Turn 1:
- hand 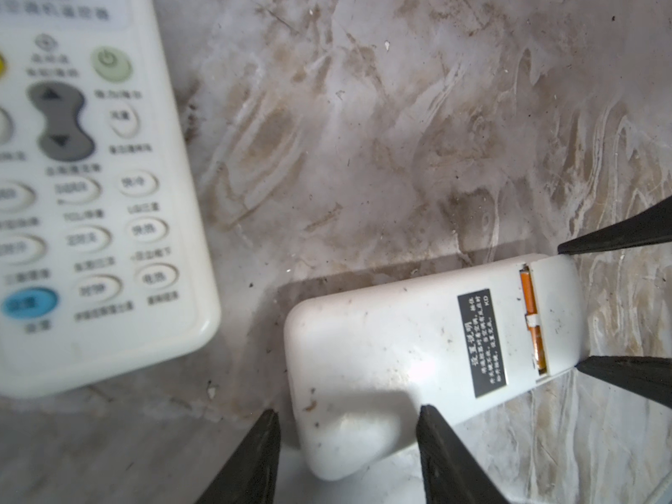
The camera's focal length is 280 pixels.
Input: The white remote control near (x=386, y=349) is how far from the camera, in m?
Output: The camera is 0.097 meters from the white remote control near (x=386, y=349).
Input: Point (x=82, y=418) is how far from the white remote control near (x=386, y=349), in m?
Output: Around 0.093 meters, point to point.
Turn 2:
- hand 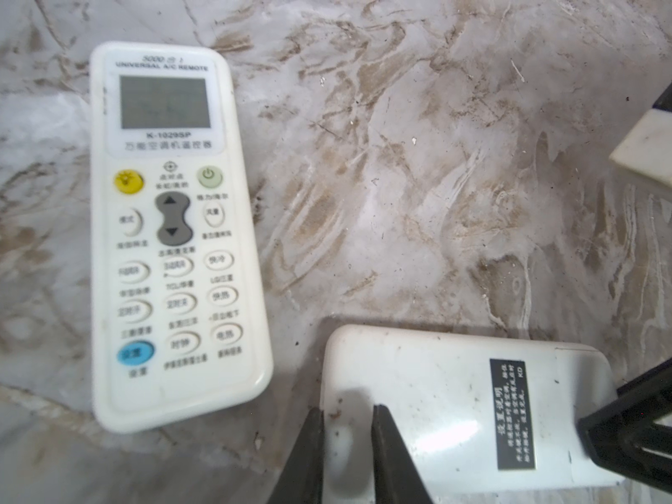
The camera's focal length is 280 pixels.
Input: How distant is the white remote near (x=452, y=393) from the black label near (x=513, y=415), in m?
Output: My estimate is 0.027 meters.
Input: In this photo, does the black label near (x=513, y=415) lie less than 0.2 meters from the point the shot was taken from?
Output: Yes.
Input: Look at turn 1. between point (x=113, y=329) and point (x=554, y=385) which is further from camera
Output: The more distant is point (x=554, y=385).
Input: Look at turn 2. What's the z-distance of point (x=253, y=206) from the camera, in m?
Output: 0.130 meters or so.
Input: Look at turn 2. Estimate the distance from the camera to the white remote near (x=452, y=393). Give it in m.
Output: Roughly 0.103 meters from the viewpoint.
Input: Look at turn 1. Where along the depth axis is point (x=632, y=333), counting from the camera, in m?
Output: Roughly 0.168 meters.
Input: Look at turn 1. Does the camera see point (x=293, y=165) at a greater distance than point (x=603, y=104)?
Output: No.
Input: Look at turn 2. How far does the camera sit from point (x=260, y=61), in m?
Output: Roughly 0.156 meters from the viewpoint.
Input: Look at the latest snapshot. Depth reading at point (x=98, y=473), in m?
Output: Close to 0.091 meters.
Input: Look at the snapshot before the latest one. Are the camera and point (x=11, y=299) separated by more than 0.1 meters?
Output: No.
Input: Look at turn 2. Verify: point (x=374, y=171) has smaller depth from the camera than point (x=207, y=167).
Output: No.
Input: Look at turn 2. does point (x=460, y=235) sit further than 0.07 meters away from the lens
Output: Yes.
